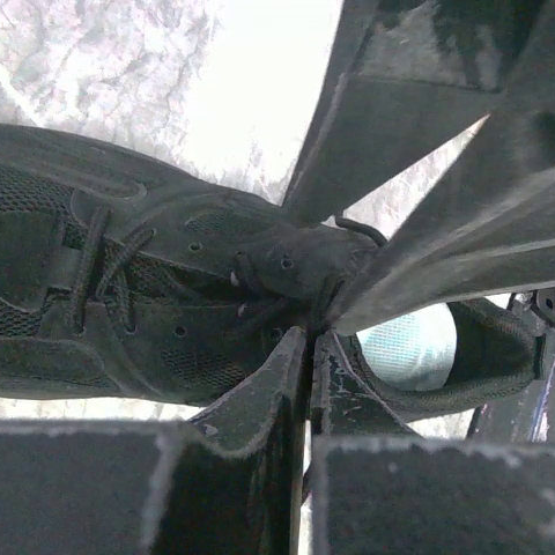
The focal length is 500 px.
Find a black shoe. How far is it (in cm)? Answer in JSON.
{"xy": [68, 272], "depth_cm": 14.8}
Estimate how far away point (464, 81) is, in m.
0.13
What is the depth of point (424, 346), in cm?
24.5
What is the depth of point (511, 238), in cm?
11.0
